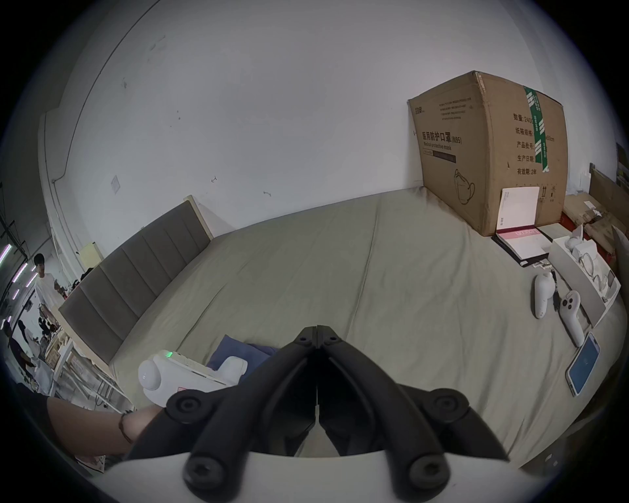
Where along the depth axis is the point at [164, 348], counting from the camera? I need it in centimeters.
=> 42.1cm
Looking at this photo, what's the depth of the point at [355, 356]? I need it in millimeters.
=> 74mm
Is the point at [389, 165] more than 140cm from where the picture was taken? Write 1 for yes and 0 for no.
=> 0
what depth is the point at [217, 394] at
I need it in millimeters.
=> 51mm
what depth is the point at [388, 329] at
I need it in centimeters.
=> 32.1cm
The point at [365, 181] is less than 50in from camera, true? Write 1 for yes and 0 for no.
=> 1
